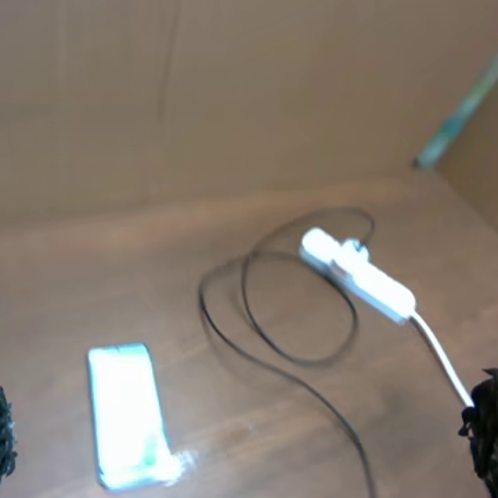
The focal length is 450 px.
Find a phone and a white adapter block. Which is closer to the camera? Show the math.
Phone: pixel (136, 461), depth ≈ 49.0 cm
White adapter block: pixel (339, 260), depth ≈ 71.8 cm
Compare the depths: 49.0 < 71.8
Closer: phone
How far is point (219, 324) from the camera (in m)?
0.640
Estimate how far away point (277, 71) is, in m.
0.665
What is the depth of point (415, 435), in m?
0.609
